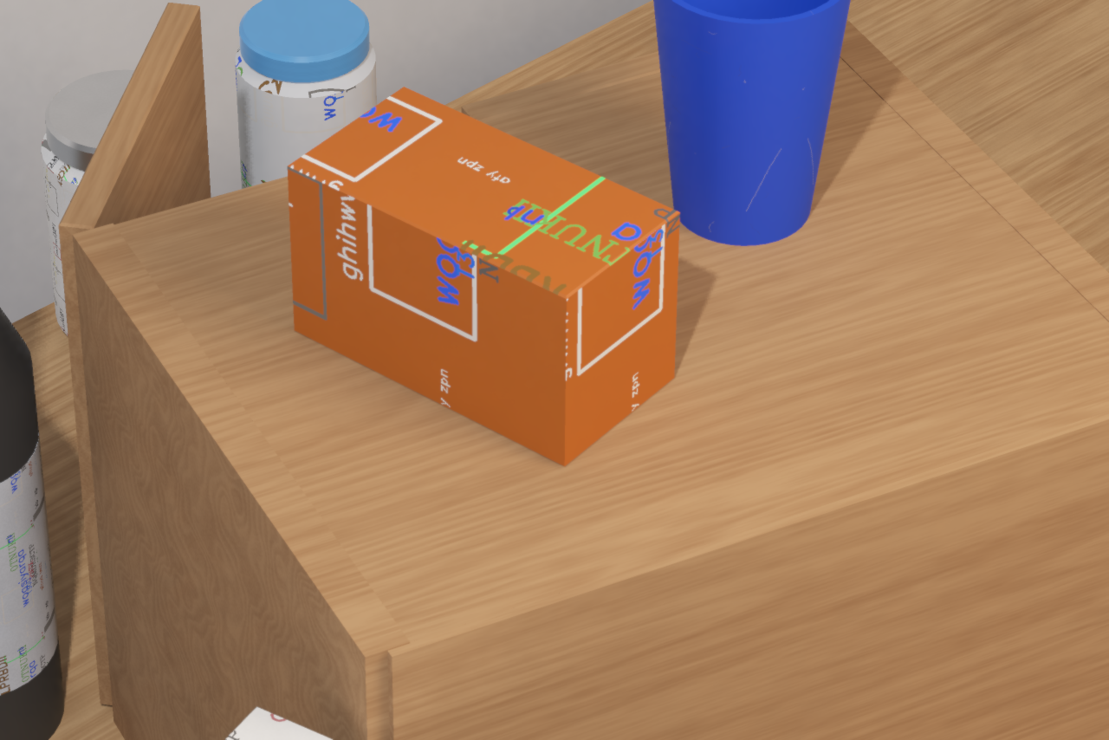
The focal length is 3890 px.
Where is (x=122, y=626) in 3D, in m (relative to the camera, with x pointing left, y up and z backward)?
(0.178, -0.106, -1.608)

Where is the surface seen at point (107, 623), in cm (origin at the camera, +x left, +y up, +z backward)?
(18.8, -10.6, -163.1)

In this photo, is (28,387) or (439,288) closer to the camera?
(439,288)

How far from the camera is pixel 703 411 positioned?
4.680 ft

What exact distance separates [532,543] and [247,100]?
532 millimetres

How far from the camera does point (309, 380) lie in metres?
1.439

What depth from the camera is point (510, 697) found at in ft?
4.460

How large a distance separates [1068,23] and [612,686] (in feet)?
2.706

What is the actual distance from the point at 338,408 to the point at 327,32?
0.446 m

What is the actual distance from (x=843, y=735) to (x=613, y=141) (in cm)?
26.5

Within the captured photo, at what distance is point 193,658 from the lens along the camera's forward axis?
1.521 metres

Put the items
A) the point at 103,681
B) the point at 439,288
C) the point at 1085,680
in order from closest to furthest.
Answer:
the point at 439,288, the point at 1085,680, the point at 103,681

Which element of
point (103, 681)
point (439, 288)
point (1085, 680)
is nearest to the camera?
point (439, 288)

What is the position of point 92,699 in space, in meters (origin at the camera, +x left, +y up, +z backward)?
(0.199, -0.142, -1.679)

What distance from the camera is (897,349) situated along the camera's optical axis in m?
1.456

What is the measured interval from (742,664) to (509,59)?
1.052m

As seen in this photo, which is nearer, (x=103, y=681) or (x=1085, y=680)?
(x=1085, y=680)

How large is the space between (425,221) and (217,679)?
0.221m

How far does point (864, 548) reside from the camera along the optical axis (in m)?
1.402

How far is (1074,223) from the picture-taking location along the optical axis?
1960 mm

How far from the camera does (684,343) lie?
57.41 inches

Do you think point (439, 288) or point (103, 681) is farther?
point (103, 681)

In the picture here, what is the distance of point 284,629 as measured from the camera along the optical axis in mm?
1397
